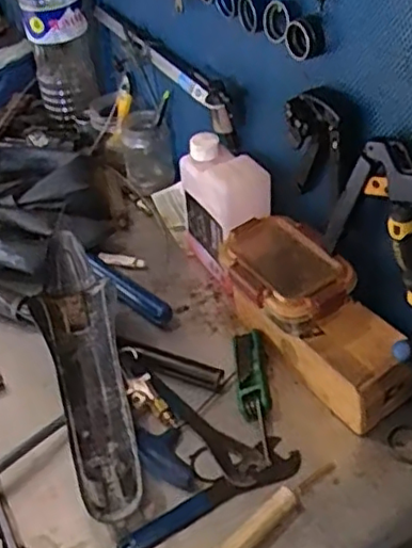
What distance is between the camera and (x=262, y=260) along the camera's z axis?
28.13 inches

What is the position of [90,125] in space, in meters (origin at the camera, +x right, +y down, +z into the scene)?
(-0.187, -0.240, 1.040)

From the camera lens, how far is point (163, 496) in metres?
0.656

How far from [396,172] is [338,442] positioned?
0.290m

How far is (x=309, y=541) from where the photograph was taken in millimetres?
627

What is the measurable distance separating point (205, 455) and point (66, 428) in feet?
0.491

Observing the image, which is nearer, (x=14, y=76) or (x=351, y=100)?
(x=351, y=100)

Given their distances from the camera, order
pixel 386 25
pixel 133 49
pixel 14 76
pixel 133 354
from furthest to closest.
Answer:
pixel 14 76 > pixel 133 49 > pixel 133 354 > pixel 386 25

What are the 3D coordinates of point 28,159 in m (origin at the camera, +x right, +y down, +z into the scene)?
(-0.287, -0.185, 1.042)

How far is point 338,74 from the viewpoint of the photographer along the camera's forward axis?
0.630 metres

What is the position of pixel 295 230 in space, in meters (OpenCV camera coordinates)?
(0.098, -0.049, 0.729)

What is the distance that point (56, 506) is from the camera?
2.149 feet

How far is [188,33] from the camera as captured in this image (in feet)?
2.683

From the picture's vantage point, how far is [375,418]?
2.250 feet

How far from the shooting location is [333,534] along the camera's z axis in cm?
63.4

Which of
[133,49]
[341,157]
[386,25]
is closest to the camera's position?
[386,25]

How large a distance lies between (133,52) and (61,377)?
45.6 centimetres

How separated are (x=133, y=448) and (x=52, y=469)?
102mm

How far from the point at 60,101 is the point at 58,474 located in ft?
2.226

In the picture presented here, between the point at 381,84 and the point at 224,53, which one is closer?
the point at 381,84

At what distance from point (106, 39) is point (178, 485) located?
2.348ft

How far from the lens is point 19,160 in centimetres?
104.1

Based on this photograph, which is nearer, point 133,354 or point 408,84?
point 408,84
